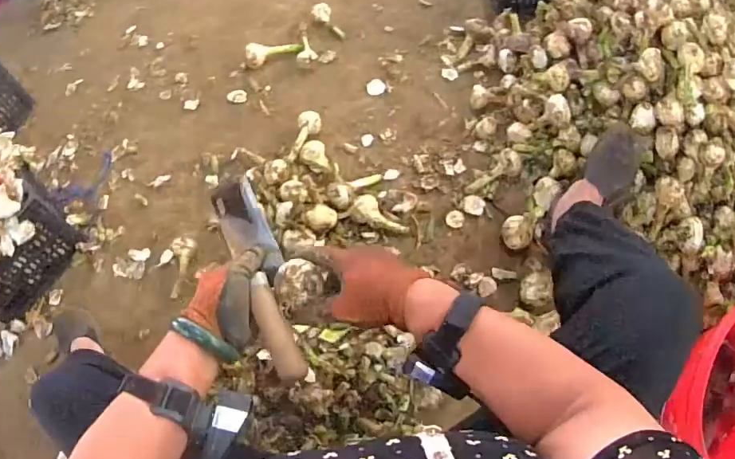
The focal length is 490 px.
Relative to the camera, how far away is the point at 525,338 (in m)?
0.375

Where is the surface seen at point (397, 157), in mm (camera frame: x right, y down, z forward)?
(57, -133, 923)

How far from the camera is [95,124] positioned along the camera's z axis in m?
1.085

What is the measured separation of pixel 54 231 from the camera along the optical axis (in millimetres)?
872

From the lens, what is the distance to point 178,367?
394 mm

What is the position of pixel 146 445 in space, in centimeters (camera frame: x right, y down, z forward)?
(-15.5, 17.6, 32.7)

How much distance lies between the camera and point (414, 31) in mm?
1062

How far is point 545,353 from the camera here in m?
0.367

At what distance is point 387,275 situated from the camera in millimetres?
440

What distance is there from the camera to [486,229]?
0.844 m

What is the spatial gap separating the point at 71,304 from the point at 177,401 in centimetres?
67.8

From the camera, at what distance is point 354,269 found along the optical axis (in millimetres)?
450

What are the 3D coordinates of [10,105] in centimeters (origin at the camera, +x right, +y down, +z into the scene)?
(-98.5, -31.7, 107.0)
